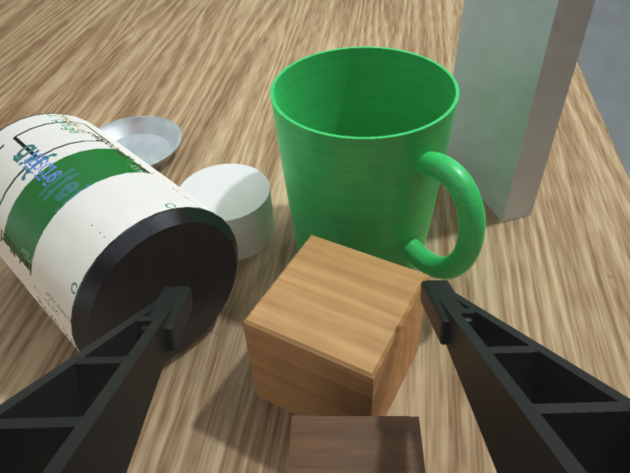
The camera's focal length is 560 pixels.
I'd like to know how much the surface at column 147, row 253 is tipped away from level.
90 deg
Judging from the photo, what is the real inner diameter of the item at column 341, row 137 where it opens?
75 millimetres
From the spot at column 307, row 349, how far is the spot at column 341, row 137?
77 millimetres
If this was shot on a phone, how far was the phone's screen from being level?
47 deg
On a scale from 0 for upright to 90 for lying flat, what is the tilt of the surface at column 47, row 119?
74 deg
